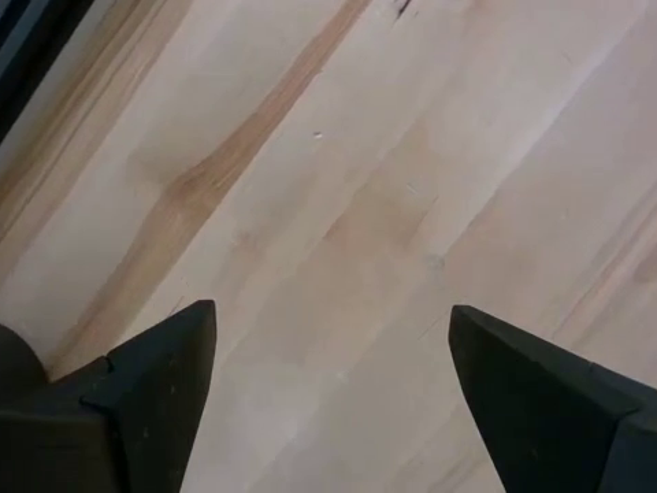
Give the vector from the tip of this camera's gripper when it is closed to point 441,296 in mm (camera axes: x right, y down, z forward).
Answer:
(43, 0, 77)

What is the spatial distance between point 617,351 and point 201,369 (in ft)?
0.57

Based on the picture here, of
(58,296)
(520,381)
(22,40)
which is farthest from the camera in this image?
(58,296)

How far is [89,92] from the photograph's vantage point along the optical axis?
184 mm

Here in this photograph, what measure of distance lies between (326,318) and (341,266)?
23mm

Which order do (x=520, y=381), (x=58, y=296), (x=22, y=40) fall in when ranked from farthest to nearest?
1. (x=58, y=296)
2. (x=22, y=40)
3. (x=520, y=381)

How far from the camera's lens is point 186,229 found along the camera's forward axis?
0.19 meters

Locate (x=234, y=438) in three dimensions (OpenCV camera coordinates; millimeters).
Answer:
(-42, 85, 193)

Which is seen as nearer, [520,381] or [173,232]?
[520,381]

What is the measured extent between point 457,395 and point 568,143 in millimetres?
112

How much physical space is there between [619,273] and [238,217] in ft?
0.52

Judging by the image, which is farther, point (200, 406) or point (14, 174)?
point (14, 174)

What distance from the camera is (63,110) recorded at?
0.604ft

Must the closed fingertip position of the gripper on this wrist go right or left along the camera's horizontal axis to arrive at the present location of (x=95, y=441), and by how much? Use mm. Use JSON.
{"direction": "left", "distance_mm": 33}

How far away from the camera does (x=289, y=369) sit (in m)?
0.19

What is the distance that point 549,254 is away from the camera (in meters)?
0.18

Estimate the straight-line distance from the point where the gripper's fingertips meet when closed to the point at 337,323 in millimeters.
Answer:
80

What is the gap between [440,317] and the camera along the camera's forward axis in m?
0.19

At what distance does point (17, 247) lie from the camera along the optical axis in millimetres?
189

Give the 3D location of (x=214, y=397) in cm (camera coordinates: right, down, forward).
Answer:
(-5.1, 6.7, 19.2)

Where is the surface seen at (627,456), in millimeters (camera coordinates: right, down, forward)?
(40, 28, 62)

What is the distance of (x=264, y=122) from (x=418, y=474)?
0.16 metres

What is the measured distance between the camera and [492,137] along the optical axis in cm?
18.3

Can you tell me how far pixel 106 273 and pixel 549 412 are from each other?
0.580 feet

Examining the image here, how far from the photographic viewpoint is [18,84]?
176 mm

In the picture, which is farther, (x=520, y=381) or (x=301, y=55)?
(x=301, y=55)

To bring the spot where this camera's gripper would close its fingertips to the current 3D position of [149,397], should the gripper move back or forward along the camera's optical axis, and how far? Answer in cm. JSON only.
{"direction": "back", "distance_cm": 4.0}
